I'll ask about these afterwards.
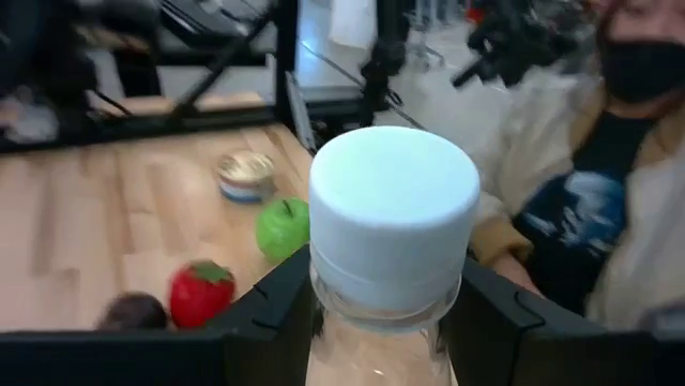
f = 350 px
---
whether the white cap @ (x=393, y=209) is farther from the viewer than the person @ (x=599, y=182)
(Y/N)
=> N.
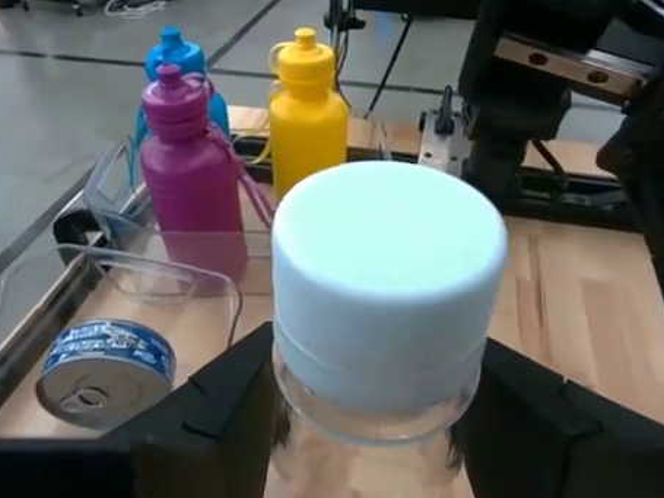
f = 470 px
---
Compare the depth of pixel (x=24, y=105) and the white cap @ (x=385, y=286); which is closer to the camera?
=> The white cap @ (x=385, y=286).
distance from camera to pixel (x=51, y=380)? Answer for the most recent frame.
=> About 293mm.
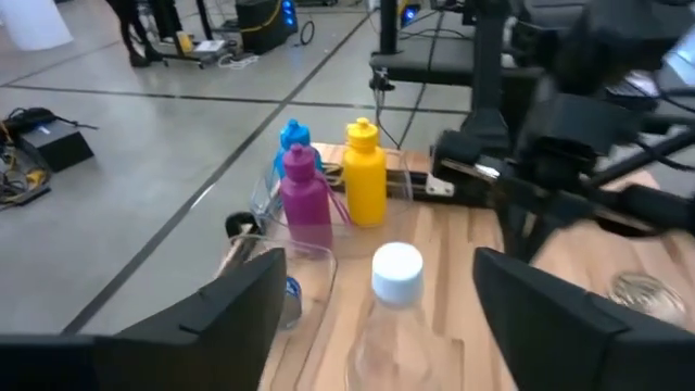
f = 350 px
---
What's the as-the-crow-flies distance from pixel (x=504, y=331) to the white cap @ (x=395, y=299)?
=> About 118mm.
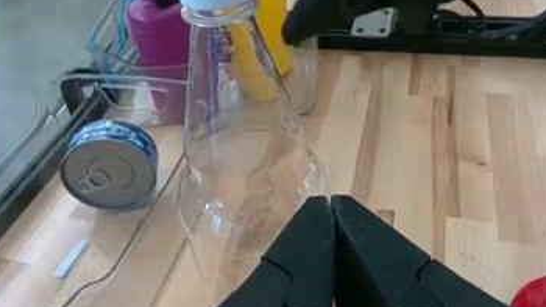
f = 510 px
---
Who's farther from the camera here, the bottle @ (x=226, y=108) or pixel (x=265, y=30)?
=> Pixel (x=265, y=30).
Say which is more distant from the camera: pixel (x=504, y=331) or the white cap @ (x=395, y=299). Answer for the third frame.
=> The white cap @ (x=395, y=299).
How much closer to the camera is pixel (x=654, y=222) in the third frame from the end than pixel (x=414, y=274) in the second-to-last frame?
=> 45mm.
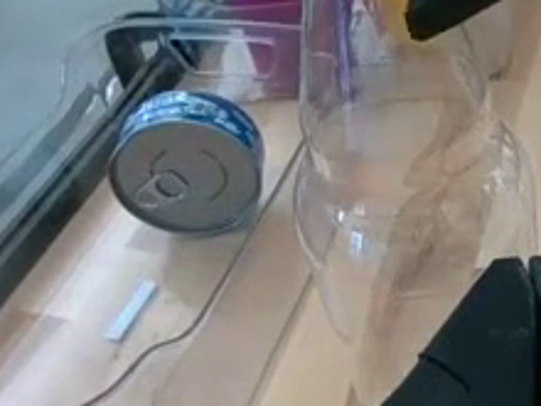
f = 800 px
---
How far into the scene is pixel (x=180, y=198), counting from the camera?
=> About 492mm.
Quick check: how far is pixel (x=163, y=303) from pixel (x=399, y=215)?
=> About 281mm.
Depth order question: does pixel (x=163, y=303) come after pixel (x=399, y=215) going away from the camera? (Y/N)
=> Y.
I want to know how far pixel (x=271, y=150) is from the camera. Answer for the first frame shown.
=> About 649mm.
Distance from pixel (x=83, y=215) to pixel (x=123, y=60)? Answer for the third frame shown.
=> About 3176mm.
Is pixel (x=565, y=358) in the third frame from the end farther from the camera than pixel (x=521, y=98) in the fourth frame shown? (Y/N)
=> N.
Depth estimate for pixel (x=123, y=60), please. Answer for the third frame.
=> About 4387mm.
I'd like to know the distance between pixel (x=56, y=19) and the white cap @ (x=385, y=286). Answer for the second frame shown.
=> About 4527mm.
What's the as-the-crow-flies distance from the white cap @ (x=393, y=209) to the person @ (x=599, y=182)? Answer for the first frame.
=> About 580mm.
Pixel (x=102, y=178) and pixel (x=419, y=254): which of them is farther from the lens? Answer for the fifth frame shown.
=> Pixel (x=102, y=178).
